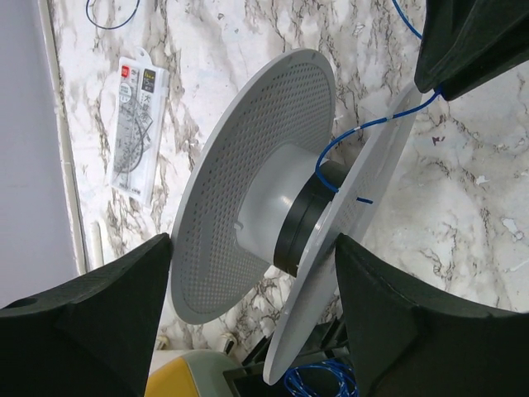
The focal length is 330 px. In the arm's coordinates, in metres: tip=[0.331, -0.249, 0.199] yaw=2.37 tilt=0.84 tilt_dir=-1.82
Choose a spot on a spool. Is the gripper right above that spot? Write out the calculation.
Spool: at (247, 190)
Going straight down, the gripper lands at: (276, 231)
Gap right in the image ≈ -0.017 m
Gap up in the image ≈ 0.021 m
Image right, in the arm's axes = (cos(yaw), sin(yaw)) = (cos(2.37), sin(2.37)) = (-0.717, 0.697)
Image up, in the arm's axes = (-sin(yaw), cos(yaw)) = (-0.697, -0.717)
Move = gap right * image right + gap up * image up = -0.017 * (-0.717, 0.697) + 0.021 * (-0.697, -0.717) = (-0.002, -0.027) m
New position = tip + move = (0.331, -0.249) + (-0.002, -0.027) = (0.329, -0.276) m
Distance to move = sqrt((-0.002)^2 + (-0.027)^2) = 0.027 m
Lined up (within 0.02 m)? 0.027 >= 0.02, so no
